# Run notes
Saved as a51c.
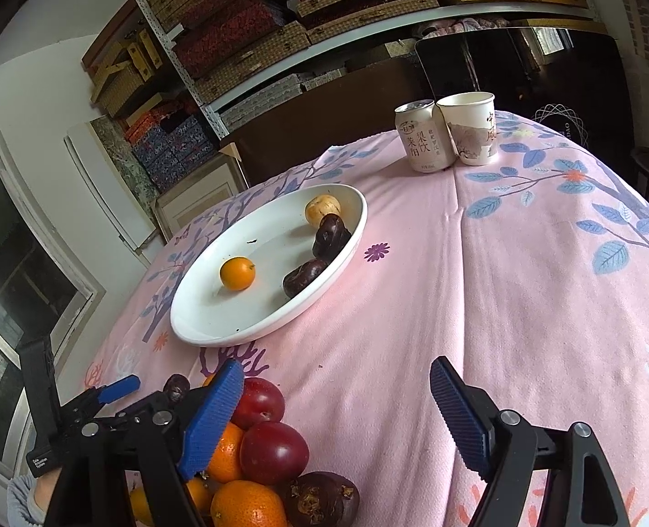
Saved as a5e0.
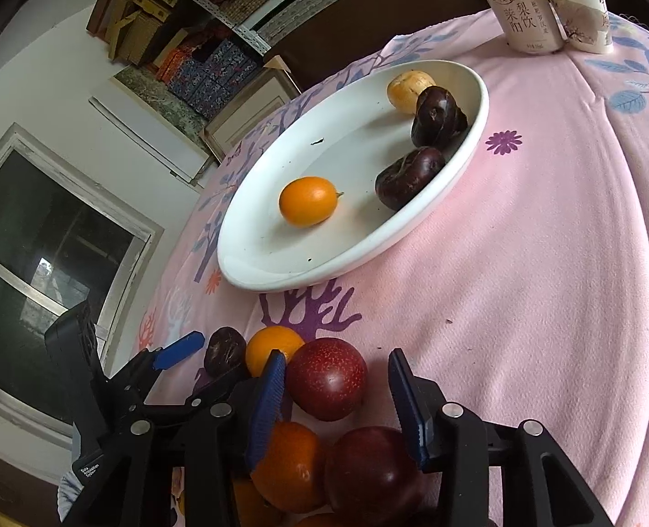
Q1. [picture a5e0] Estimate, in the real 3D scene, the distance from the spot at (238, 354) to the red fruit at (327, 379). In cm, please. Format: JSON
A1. {"estimate_cm": 10.0}

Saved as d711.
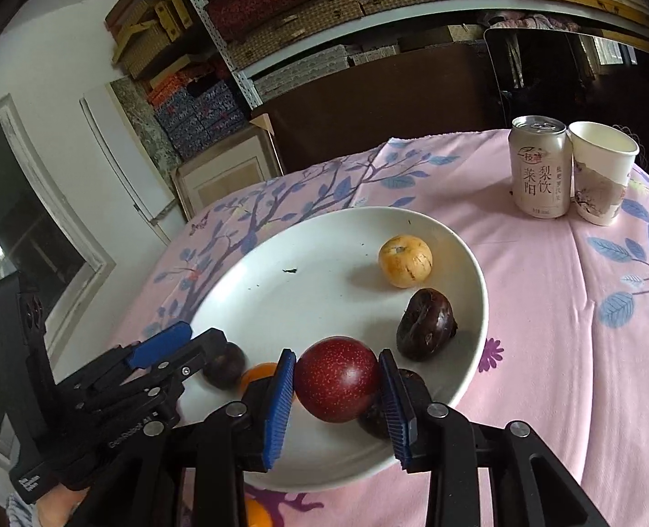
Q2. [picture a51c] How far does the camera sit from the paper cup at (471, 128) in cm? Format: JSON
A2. {"estimate_cm": 26.4}

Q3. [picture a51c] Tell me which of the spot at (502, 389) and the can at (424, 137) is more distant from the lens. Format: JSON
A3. {"estimate": "can at (424, 137)"}

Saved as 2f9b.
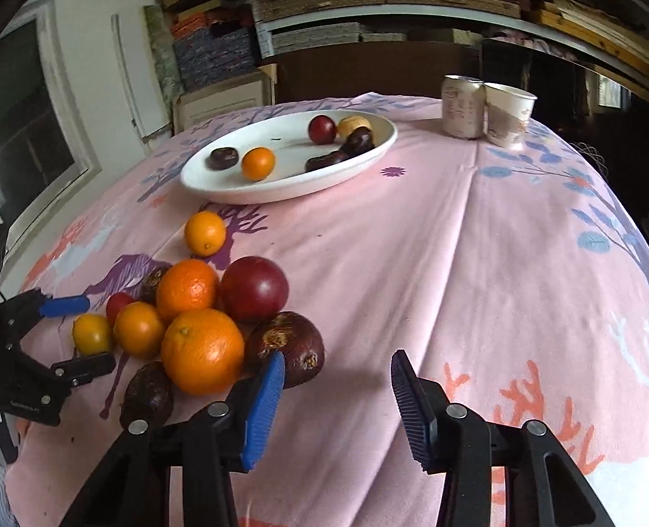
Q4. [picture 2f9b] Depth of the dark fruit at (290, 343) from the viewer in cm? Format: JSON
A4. {"estimate_cm": 13.0}

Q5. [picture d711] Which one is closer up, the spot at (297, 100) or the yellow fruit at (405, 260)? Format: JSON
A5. {"estimate": "yellow fruit at (405, 260)"}

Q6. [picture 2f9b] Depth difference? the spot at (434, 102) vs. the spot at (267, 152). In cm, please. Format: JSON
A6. {"estimate_cm": 19.2}

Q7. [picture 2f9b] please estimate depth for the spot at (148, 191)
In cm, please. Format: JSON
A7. {"estimate_cm": 37.1}

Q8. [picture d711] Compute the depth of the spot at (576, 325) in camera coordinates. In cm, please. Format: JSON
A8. {"estimate_cm": 12.9}

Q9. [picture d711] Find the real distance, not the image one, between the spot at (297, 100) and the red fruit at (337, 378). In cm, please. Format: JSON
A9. {"estimate_cm": 109.4}

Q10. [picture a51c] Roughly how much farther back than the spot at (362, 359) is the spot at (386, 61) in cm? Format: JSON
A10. {"estimate_cm": 66.4}

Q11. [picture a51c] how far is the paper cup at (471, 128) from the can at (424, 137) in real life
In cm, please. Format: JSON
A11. {"estimate_cm": 6.2}

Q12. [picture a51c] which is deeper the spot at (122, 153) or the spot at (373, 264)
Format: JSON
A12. {"estimate": "spot at (122, 153)"}

